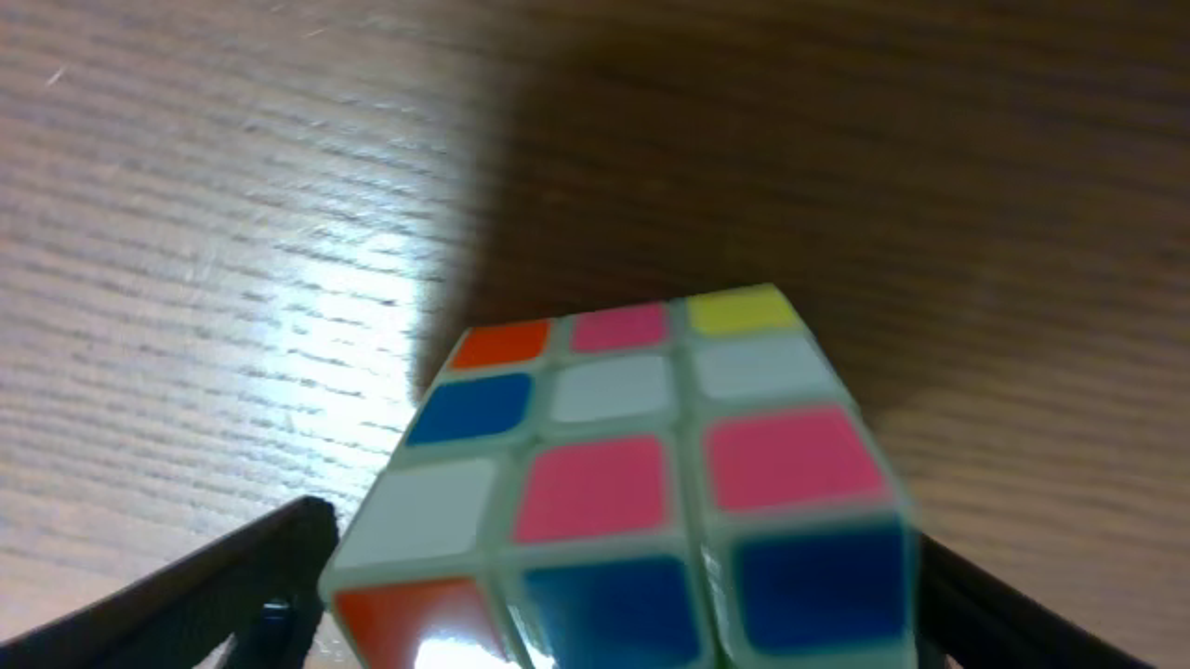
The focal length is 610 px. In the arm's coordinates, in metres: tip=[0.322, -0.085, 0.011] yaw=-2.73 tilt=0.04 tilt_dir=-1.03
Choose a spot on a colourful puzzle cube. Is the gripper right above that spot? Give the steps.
Colourful puzzle cube: pixel (634, 513)
Going straight down, the gripper lands at: (590, 460)
Offset right in the picture ≈ 0.005 m
Offset up in the picture ≈ 0.028 m (as if seen from straight overhead; perspective puts the point's pixel below the landing spot)
Picture right, in the arm's axes = (cos(yaw), sin(yaw)) = (cos(-2.73), sin(-2.73)) = (-0.916, -0.400)
Picture up, in the arm's axes = (-sin(yaw), cos(yaw)) = (0.400, -0.916)
Move = offset right × picture right + offset up × picture up = 0.005 × (-0.916, -0.400) + 0.028 × (0.400, -0.916) = (0.007, -0.028) m
New position = tip + move = (0.322, -0.085) + (0.007, -0.028) = (0.329, -0.113) m
Distance to move = √(0.007² + (-0.028)²) = 0.029 m
Lined up (within 0.02 m)? 0.029 ≥ 0.02, so no
